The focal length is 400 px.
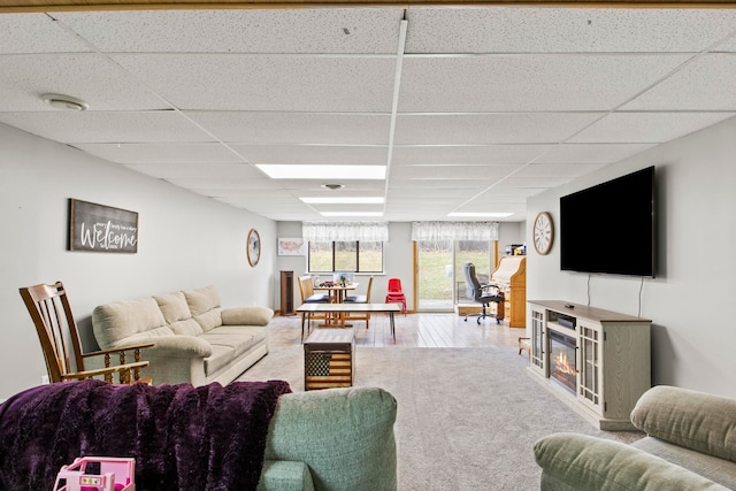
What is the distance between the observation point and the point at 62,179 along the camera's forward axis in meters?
3.09

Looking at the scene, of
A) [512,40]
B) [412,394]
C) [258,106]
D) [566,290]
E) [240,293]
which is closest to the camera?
[512,40]

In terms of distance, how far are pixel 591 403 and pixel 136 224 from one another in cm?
455

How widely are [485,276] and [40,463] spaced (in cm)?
927

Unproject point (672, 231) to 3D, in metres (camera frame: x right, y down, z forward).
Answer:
(2.28, -0.10, 2.96)

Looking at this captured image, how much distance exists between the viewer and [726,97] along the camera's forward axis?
210 cm

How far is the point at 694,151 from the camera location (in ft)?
9.09

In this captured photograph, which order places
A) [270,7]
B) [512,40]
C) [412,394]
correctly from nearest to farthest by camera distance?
[270,7], [512,40], [412,394]

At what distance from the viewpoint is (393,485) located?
132 centimetres

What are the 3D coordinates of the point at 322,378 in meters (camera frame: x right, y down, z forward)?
(-0.46, 1.34, 3.97)

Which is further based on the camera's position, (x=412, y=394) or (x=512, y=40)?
(x=412, y=394)

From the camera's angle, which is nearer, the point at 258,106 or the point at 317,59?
the point at 317,59

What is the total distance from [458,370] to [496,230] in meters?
5.36

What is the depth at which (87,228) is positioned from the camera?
334cm

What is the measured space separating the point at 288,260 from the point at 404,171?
626cm

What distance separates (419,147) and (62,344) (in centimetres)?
278

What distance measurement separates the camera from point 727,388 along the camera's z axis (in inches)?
98.3

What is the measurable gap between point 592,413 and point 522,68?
9.27ft

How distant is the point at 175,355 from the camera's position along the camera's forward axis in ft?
11.2

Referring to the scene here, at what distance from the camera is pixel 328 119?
8.04ft

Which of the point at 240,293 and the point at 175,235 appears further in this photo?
the point at 240,293

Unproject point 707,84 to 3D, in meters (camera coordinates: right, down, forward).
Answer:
(1.67, -0.79, 1.94)

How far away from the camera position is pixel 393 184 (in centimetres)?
458
